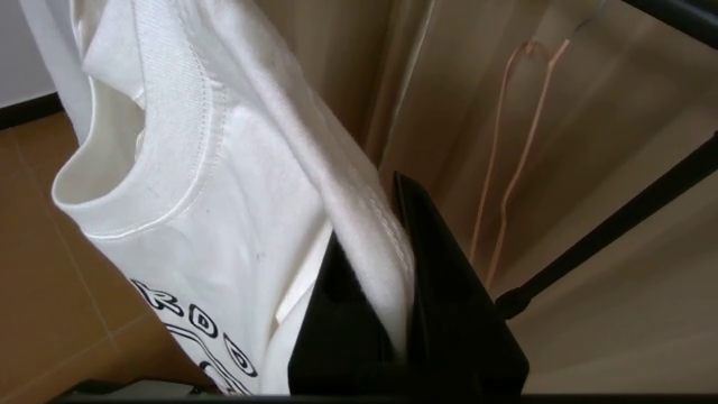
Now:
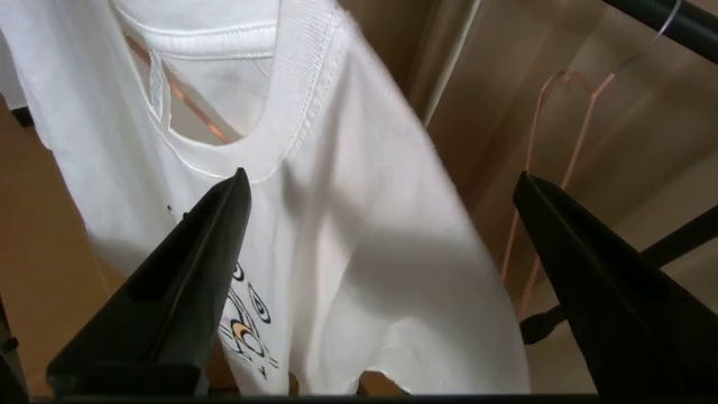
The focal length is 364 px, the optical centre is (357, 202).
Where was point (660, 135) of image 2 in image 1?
[625, 103]
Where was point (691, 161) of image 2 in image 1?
[656, 127]
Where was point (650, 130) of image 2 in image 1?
[615, 99]
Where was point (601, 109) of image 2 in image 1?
[568, 80]
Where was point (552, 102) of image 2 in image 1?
[520, 76]
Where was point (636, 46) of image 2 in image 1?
[598, 14]
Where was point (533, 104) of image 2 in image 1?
[502, 80]
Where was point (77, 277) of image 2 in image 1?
[57, 285]
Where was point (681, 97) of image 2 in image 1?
[643, 63]
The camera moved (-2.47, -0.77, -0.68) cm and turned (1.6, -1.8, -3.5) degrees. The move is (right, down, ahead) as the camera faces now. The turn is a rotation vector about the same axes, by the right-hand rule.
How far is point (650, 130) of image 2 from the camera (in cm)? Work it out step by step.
Match in image 1: (615, 99)
Lens distortion: small
Corrected for the turn = (615, 99) rotated by (-1.6, 1.8, 3.5) degrees = (636, 124)
Shift in x = 636 - 650 = -14 px
Pixels from centre = 636 - 357 = 279 px
Depth = (focal length * move right - pixels from centre * move ahead) / shift = (364 * (-2.47) - 279 * (-0.68)) / (-14) = (-899.08 - (-189.72)) / (-14) = -709.36 / (-14) = 50.7 cm
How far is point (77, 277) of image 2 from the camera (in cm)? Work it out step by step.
Match in image 1: (57, 285)
Lens distortion: small
Corrected for the turn = (57, 285) rotated by (-1.6, 1.8, 3.5) degrees = (69, 276)
Shift in x = 69 - 77 = -8 px, too small to triangulate
Depth: about 121.1 cm
